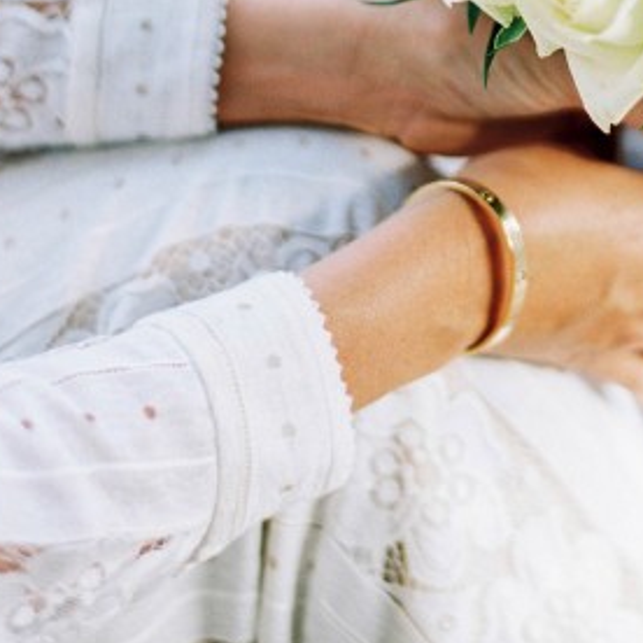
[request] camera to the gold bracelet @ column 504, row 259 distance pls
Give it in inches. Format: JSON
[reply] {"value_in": 40.5}
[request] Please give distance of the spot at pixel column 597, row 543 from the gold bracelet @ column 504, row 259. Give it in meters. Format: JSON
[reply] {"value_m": 0.109}
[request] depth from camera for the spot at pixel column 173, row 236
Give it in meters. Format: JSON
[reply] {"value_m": 1.029}
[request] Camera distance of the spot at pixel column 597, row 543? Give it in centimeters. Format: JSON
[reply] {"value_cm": 99.4}
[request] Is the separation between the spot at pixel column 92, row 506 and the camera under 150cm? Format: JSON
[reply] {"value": true}
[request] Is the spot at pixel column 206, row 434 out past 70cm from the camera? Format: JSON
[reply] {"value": true}
